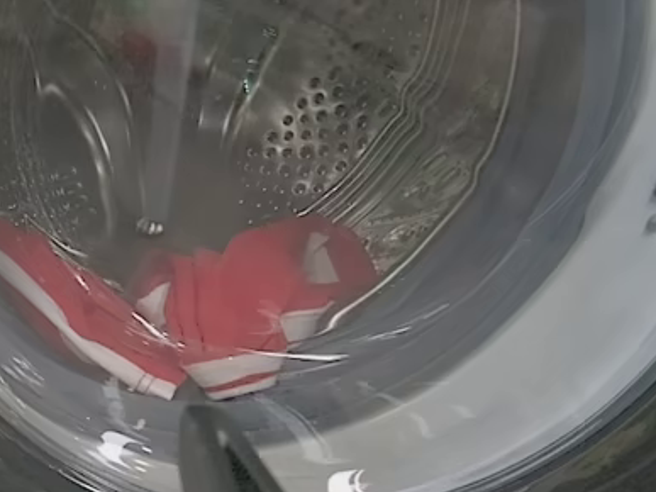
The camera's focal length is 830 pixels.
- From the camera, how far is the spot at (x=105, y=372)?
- 14 inches
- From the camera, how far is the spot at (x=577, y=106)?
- 14 inches
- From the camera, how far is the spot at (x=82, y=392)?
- 14 inches
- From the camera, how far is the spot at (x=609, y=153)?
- 15 inches
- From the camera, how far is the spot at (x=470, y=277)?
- 15 inches
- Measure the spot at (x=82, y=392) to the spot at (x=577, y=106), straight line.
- 9 inches
